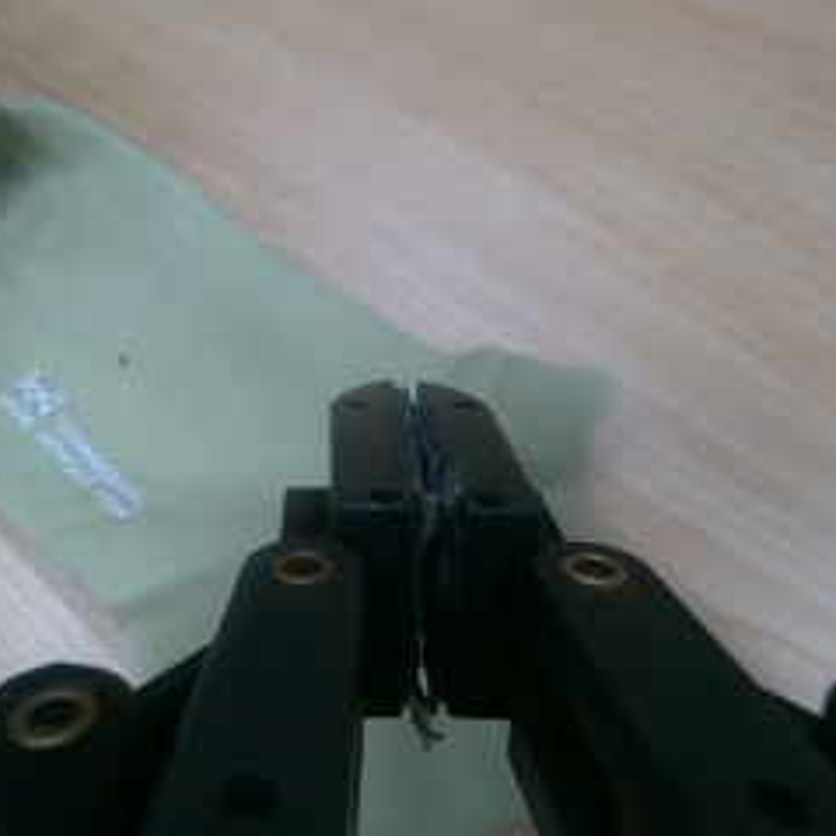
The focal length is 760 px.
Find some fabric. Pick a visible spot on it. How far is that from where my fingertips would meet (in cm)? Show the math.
Where the fingertips would meet: pixel (387, 460), depth ≈ 11.2 cm
Fabric: pixel (113, 355), depth ≈ 16.1 cm
Ahead = object depth − fingertip depth = 16.1 − 11.2 = 4.9 cm
Right of the fingertips ≈ -5.4 cm
Down from the fingertips ≈ -1.9 cm
Distance = √(ahead² + right² + down²) = √(4.9² + (-5.4)² + (-1.9)²) = 7.5 cm
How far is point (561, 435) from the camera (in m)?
0.14
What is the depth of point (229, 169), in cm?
18.1
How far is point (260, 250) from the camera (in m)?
0.17
